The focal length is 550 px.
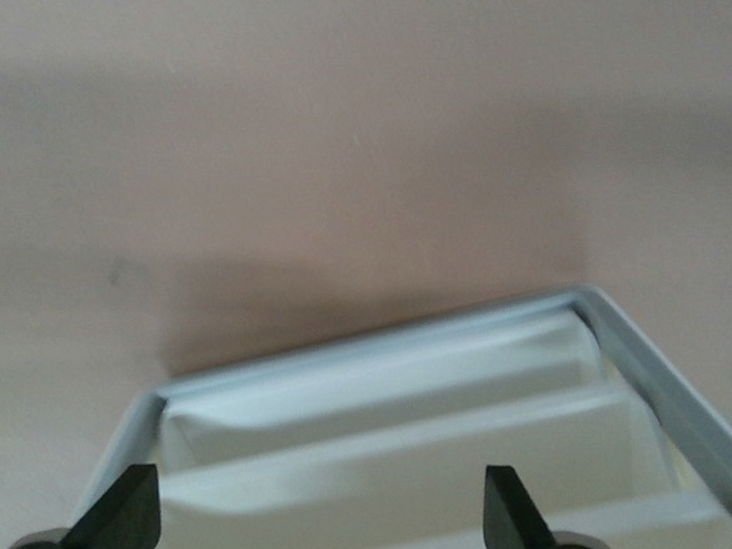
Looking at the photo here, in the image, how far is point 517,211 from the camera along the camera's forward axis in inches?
11.92

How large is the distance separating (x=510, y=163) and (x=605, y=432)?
0.14 metres

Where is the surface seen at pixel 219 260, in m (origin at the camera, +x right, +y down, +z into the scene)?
(-0.083, -0.008, 0.313)

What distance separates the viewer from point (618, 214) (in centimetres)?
30.4

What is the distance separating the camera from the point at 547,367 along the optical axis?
31.9cm

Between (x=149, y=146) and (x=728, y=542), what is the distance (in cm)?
30.0

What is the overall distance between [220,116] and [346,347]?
14.6 cm

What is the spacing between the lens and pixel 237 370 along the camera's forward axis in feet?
1.10

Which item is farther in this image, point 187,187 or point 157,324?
point 157,324

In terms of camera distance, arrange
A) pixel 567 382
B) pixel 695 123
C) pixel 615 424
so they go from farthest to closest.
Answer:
pixel 567 382, pixel 695 123, pixel 615 424

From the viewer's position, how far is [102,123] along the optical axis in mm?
278

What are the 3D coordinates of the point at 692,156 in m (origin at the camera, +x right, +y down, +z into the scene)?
(0.170, -0.062, 0.290)

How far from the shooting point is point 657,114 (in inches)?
11.04

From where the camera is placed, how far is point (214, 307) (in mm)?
327

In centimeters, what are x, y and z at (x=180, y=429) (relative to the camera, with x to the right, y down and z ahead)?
(-11.2, 9.4, 33.0)

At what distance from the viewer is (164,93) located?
0.27 meters

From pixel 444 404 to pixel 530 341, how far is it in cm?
6.3

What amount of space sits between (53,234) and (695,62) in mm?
345

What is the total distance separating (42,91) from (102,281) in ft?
0.35

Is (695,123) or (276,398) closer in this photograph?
(695,123)

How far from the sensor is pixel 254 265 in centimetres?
31.5

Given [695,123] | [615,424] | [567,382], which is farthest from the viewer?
[567,382]
